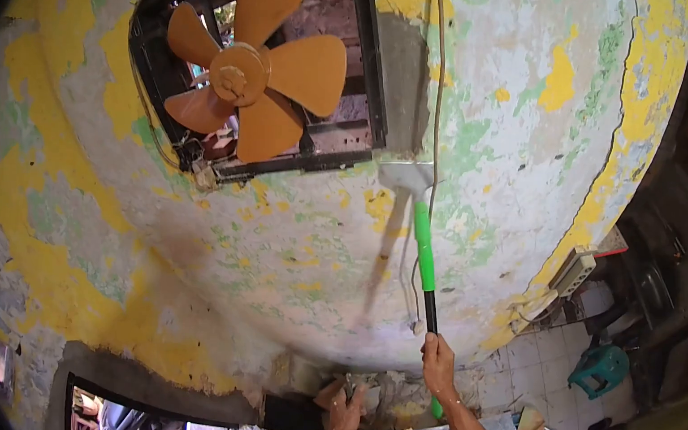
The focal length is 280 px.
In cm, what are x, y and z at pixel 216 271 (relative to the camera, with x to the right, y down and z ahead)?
(-39.9, 17.3, 78.0)

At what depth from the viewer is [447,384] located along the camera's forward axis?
0.469 metres

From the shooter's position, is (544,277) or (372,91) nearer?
(372,91)

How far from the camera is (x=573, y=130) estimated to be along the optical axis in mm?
356

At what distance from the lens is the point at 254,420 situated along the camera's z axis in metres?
1.052

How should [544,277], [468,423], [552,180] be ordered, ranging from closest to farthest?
[468,423]
[552,180]
[544,277]

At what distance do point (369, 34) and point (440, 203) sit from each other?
13.89 inches

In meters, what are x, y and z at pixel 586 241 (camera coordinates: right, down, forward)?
(0.690, 0.079, 0.566)

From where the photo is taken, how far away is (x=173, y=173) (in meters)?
0.502

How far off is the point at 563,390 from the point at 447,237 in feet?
7.272

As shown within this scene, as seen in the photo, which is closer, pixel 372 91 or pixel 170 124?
pixel 372 91

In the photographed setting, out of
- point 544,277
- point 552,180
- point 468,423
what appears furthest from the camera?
point 544,277

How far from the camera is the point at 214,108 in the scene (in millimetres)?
396

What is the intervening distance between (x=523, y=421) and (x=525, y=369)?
18.63 inches

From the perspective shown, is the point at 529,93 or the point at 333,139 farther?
the point at 333,139

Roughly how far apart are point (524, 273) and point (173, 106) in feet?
3.216

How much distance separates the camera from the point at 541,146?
15.59 inches

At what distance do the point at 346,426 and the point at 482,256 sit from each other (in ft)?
1.748

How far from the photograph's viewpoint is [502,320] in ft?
3.258

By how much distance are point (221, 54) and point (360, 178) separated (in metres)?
0.316

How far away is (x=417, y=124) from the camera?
0.402 meters

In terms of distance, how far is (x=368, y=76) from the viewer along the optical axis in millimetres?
342

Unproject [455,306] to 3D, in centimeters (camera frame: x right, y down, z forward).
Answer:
(38.7, 32.6, 88.3)
